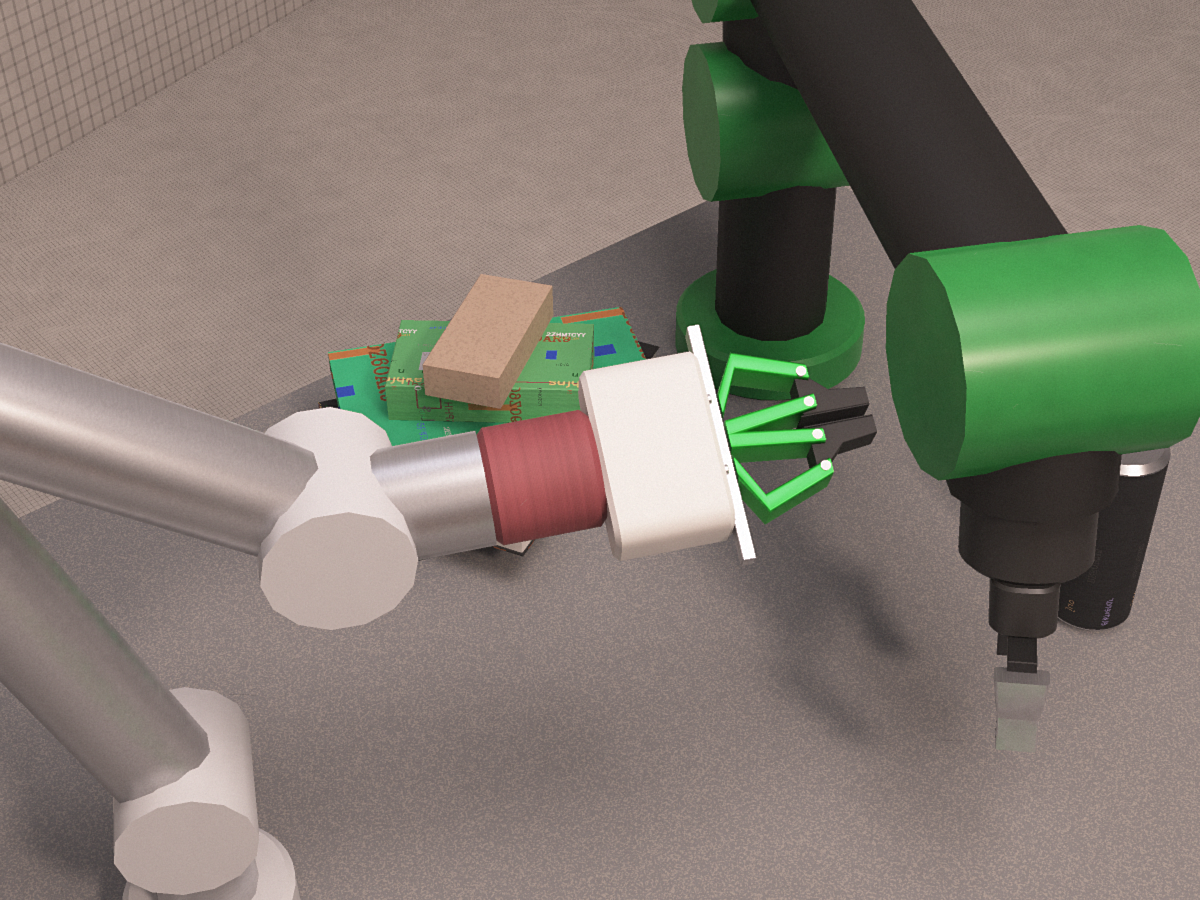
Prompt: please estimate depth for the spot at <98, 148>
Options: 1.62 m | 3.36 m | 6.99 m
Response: 3.36 m

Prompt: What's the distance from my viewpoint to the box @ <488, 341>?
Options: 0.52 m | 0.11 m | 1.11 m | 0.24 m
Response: 1.11 m

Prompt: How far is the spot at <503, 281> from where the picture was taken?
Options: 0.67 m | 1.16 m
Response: 1.16 m

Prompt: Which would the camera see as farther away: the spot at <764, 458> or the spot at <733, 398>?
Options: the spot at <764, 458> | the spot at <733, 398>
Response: the spot at <733, 398>

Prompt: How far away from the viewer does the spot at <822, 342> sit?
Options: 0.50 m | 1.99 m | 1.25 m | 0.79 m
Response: 1.25 m

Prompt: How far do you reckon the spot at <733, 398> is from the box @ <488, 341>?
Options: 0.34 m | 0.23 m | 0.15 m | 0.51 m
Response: 0.23 m

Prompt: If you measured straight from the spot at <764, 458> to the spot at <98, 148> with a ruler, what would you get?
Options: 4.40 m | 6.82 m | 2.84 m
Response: 2.84 m

